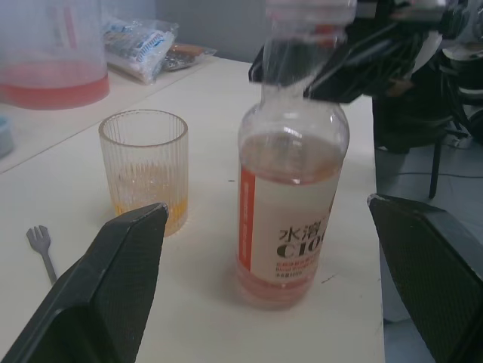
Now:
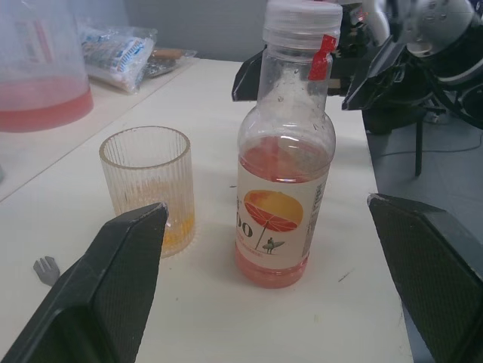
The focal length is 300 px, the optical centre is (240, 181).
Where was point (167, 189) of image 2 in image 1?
[161, 171]
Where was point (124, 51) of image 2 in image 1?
[144, 42]
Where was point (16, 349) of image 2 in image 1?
on the gripper
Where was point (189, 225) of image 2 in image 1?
[180, 211]
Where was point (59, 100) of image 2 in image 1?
[76, 83]
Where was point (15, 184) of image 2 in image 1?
[23, 156]
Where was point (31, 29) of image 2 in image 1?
[56, 11]
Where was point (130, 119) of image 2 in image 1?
[142, 108]
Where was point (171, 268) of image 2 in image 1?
hidden
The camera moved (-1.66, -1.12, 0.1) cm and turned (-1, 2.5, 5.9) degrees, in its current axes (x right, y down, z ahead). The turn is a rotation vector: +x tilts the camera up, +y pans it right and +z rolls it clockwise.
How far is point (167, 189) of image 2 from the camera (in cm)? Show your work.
In image 1: (161, 171)
Lens distortion: small
Without the rotation = (161, 171) rotated by (1, -2.5, -5.9) degrees = (146, 175)
Parallax in x = 146 - 167 = -21 px
Pixels from centre = 146 - 240 = -94 px
Depth = (focal length * move right - pixels from centre * move ahead) / parallax = (300 * (-1.66) - (-94) * 0.1) / (-21) = (-498 - (-9.4)) / (-21) = -488.6 / (-21) = 23.3 cm
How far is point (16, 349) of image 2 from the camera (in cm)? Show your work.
In image 1: it moves with the camera, so can't triangulate
Depth ~ 5.2 cm
